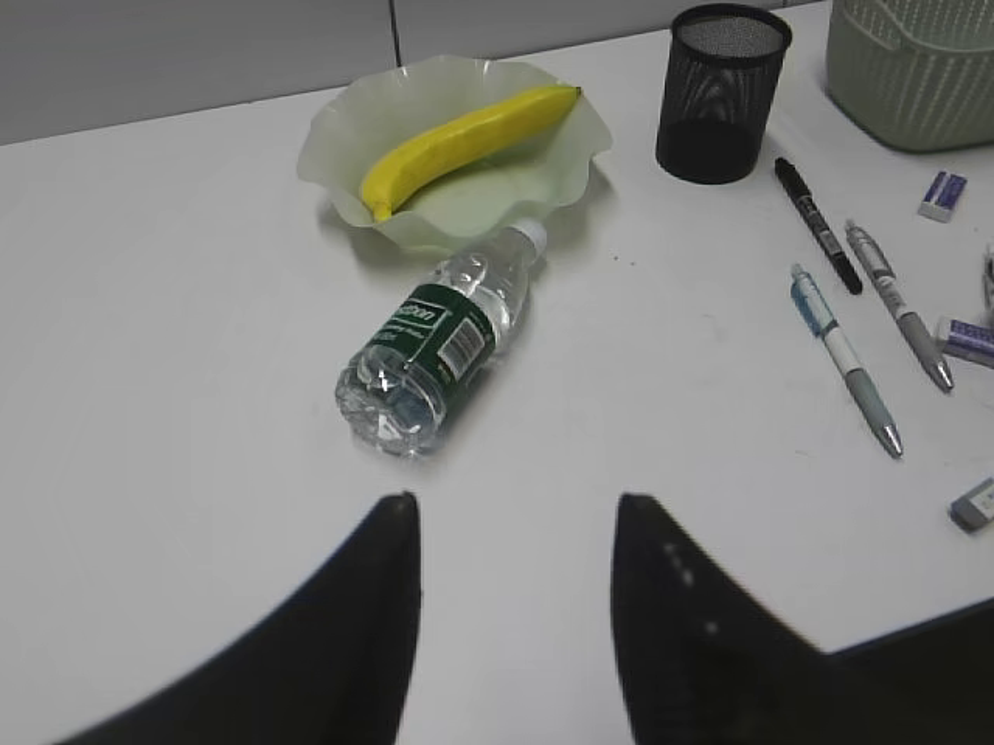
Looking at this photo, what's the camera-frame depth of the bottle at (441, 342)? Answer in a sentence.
The camera sees the bottle at (441, 342) at a depth of 39.2 cm.
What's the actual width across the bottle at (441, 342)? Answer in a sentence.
For the bottle at (441, 342), the width is 5.8 cm.
